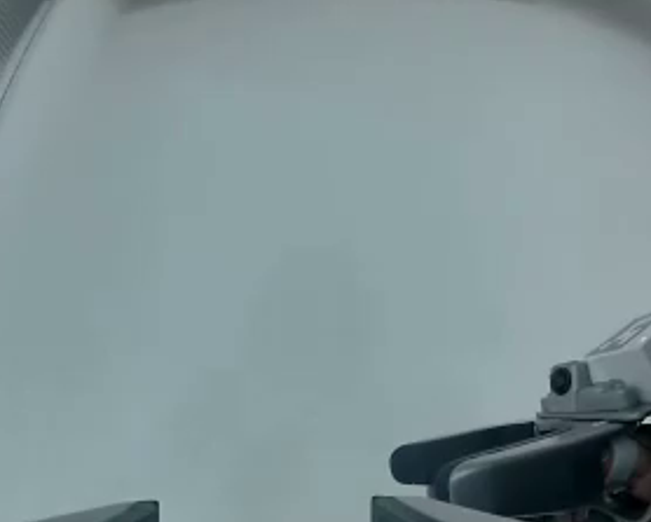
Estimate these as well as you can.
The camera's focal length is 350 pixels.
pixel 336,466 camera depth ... 0.698 metres
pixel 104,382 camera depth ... 0.730 metres
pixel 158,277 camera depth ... 0.832 metres
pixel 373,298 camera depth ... 0.835 metres
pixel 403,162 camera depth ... 0.966 metres
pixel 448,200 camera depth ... 0.932 metres
